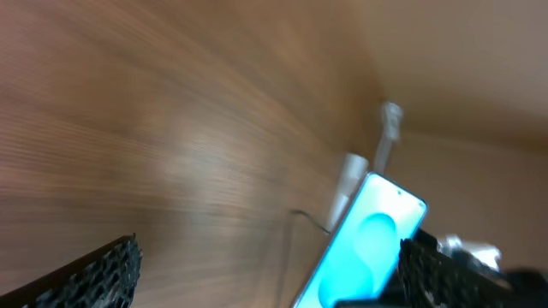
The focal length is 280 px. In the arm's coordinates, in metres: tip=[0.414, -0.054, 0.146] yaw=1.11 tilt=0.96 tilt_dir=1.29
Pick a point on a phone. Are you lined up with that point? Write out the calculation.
Phone: pixel (358, 282)
Going straight down, the gripper lands at: (76, 160)
Error right in the image ≈ 0.135 m
Error up in the image ≈ -0.115 m
Image right, in the arm's axes = (cos(yaw), sin(yaw)) = (cos(1.11), sin(1.11)) = (0.445, 0.896)
Image up, in the arm's axes = (-sin(yaw), cos(yaw)) = (-0.896, 0.445)
Move = error right × image right + error up × image up = 0.135 × (0.445, 0.896) + (-0.115) × (-0.896, 0.445) = (0.163, 0.070) m
Target = tip + move = (0.414, -0.054) + (0.163, 0.070) = (0.577, 0.016) m
Length of the move = √(0.163² + 0.070²) = 0.177 m
Lined up (within 0.02 m)? 0.177 ≥ 0.02, so no
